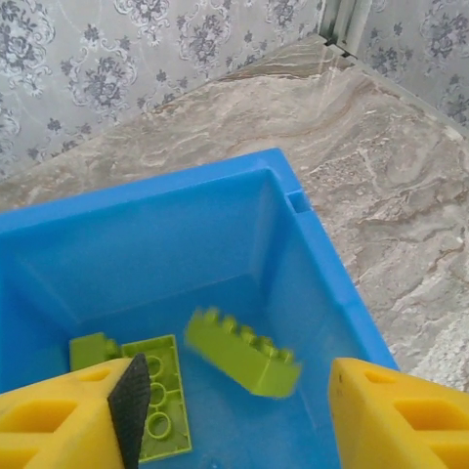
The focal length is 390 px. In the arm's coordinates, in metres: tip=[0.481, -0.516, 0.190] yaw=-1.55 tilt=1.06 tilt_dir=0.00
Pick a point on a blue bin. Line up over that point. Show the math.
Blue bin: at (324, 264)
Spot straight below the gripper: (227, 450)
Offset right in the picture: about 0.039 m
Offset up in the picture: about 0.059 m
Picture right, in the arm's axes = (cos(yaw), sin(yaw)) = (cos(-1.55), sin(-1.55)) = (0.021, -1.000)
Picture up, in the arm's axes = (-sin(yaw), cos(yaw)) = (1.000, 0.021)
Move = offset right * picture right + offset up * picture up = 0.039 * (0.021, -1.000) + 0.059 * (1.000, 0.021) = (0.060, -0.038) m
Target = tip + move = (0.481, -0.516) + (0.060, -0.038) = (0.541, -0.554) m
Distance to move = sqrt(0.060^2 + (-0.038)^2) = 0.071 m
Already lined up (within 0.02 m)? 0.071 >= 0.02, so no
